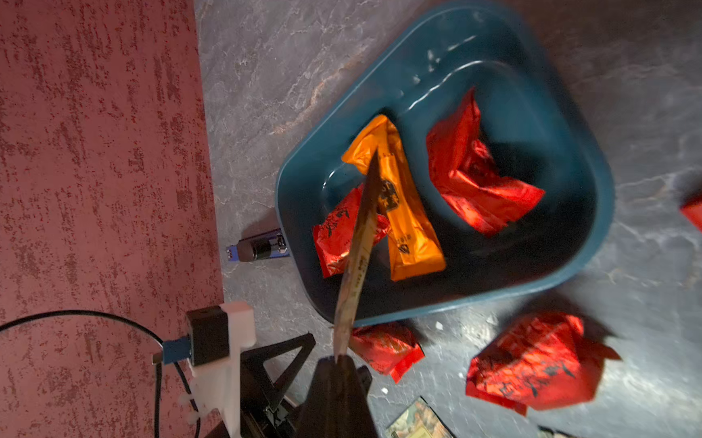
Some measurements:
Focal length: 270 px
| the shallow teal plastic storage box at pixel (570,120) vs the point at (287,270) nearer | the shallow teal plastic storage box at pixel (570,120) |
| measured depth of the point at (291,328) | 43 cm |
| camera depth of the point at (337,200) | 32 cm |
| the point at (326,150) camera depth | 27 cm |
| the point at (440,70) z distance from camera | 22 cm |
